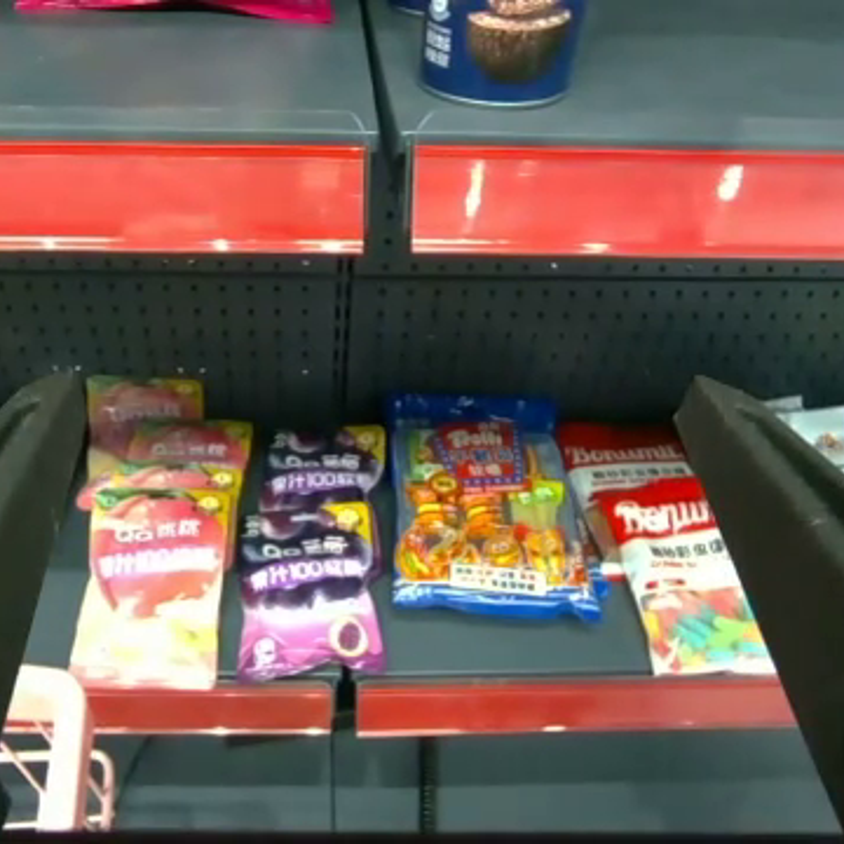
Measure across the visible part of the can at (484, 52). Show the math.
Real size ≈ 6.1 cm
Opposite edges: (423, 52), (575, 52)
Apparent size = 575 − 423 = 152 px
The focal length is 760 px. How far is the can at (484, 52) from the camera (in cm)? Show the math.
Distance from the camera = focal length × real size ÷ apparent size = 760 × 6.1 ÷ 152 = 30.5 cm
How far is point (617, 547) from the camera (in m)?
0.63
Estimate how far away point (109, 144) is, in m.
0.28
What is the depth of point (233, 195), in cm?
28.1
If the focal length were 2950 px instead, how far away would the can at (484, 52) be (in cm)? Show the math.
Distance from the camera = focal length × real size ÷ apparent size = 2950 × 6.1 ÷ 152 = 118.4 cm
